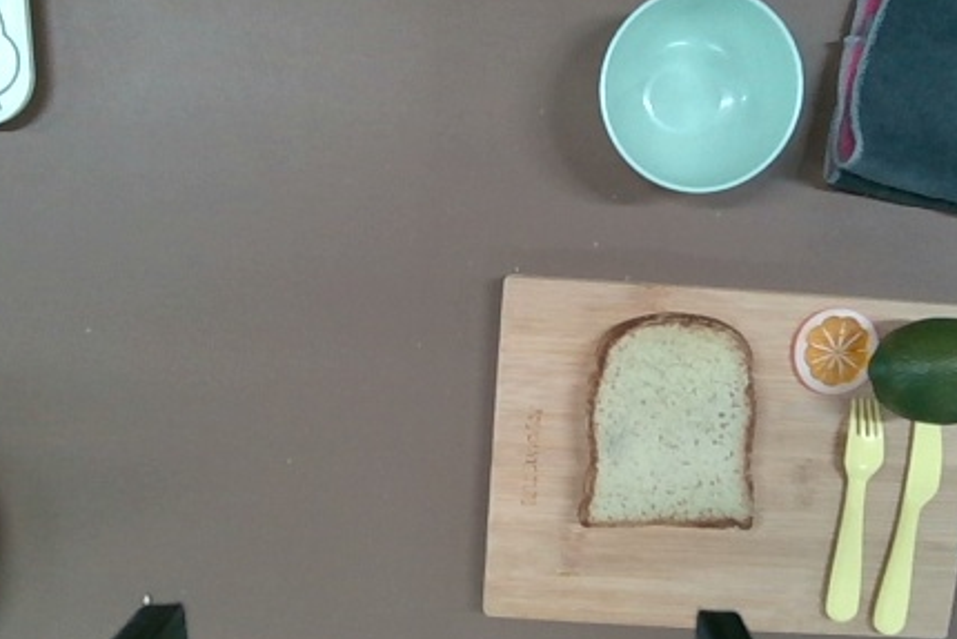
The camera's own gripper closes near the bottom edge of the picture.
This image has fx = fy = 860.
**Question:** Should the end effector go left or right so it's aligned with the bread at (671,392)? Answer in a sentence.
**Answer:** The bread at (671,392) lies to the gripper's right.

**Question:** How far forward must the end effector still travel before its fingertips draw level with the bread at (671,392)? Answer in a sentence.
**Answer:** The forward distance from the fingertips along the tool axis to the bread at (671,392) is 41 cm.

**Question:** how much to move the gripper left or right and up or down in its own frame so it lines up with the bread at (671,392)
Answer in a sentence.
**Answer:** The in-plane displacement from the gripper axis to the bread at (671,392) amounts to 12 cm right and 4 cm down.

